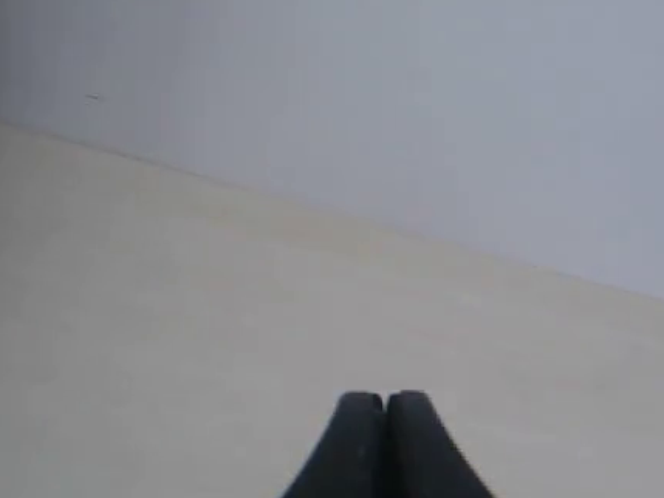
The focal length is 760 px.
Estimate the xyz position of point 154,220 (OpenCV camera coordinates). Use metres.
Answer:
(-0.118, -0.019, 0.516)

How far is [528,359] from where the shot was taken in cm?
54.9

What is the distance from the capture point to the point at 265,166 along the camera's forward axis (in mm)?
569

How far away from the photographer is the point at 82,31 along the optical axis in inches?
19.56

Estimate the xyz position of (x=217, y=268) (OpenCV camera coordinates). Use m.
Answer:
(-0.075, 0.013, 0.506)

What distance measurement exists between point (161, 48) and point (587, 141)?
0.996 feet

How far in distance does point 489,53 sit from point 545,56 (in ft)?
0.12

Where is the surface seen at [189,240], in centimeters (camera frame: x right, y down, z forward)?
(-9.4, -0.6, 51.5)

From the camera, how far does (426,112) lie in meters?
0.53

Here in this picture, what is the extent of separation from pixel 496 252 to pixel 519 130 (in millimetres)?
120

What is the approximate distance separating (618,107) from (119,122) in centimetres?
34.9

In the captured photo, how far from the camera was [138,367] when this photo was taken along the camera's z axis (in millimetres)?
438

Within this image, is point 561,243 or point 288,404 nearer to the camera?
point 288,404

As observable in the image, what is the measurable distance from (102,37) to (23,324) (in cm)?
18.9

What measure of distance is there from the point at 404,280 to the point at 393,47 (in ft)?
0.55

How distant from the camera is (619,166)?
1.837ft

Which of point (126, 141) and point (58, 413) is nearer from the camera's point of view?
point (58, 413)

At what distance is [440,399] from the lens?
0.50 m

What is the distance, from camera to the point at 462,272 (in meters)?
0.59

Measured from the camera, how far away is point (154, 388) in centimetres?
43.2
